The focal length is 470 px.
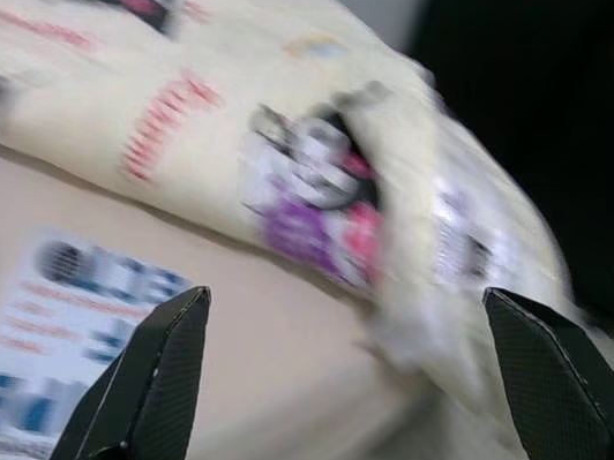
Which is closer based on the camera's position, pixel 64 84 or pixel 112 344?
pixel 112 344

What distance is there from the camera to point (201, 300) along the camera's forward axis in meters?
0.108

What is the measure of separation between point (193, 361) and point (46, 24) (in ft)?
2.501

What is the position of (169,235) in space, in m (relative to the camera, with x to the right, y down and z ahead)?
(-0.155, 0.007, 0.529)

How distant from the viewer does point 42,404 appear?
36.2cm

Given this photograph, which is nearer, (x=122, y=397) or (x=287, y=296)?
(x=122, y=397)

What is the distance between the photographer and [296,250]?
0.508m

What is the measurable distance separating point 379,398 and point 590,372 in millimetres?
478

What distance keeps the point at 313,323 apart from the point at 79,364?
8.66 inches

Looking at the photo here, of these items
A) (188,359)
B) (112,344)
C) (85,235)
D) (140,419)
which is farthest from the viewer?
(85,235)

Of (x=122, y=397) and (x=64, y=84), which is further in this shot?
(x=64, y=84)

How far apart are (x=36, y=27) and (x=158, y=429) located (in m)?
0.779

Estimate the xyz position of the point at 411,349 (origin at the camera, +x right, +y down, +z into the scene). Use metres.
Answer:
(0.101, 0.116, 0.448)

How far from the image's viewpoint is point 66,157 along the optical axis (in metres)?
0.552

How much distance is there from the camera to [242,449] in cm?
43.7

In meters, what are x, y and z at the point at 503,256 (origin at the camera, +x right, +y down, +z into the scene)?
(0.188, 0.026, 0.445)

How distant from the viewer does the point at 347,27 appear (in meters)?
0.832

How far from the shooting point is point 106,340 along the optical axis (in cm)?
40.8

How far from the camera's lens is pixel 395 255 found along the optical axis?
451mm

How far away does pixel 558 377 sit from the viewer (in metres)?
0.082

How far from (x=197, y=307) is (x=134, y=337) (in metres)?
0.019

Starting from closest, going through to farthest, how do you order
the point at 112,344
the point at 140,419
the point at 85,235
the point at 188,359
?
the point at 140,419 < the point at 188,359 < the point at 112,344 < the point at 85,235

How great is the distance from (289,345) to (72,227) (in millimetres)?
271
